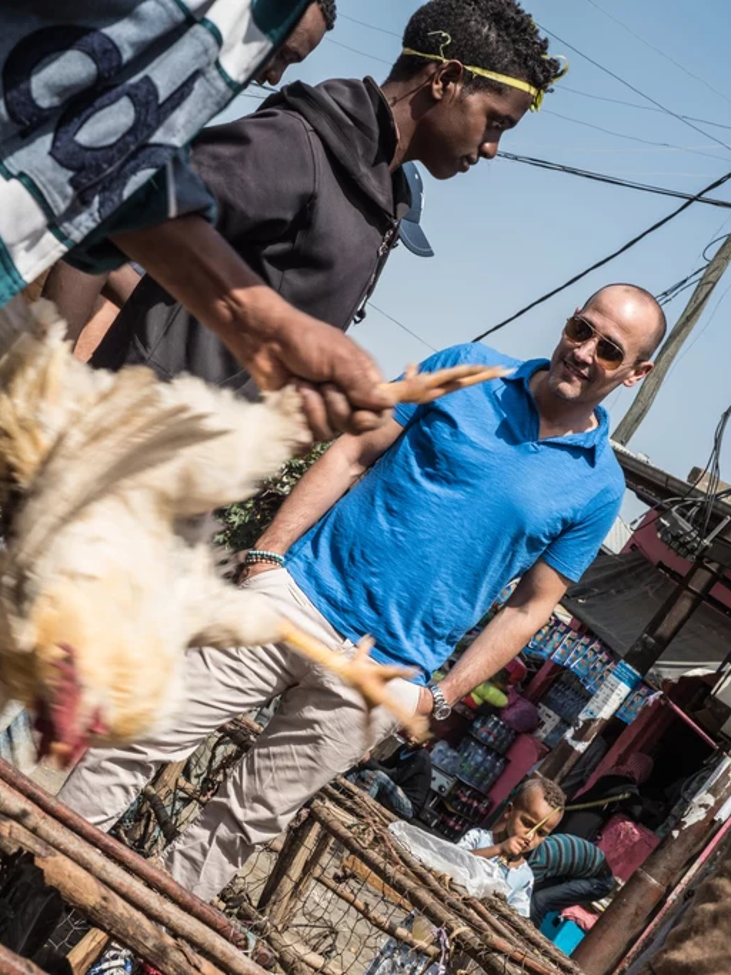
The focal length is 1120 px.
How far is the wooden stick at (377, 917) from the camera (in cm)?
328.7
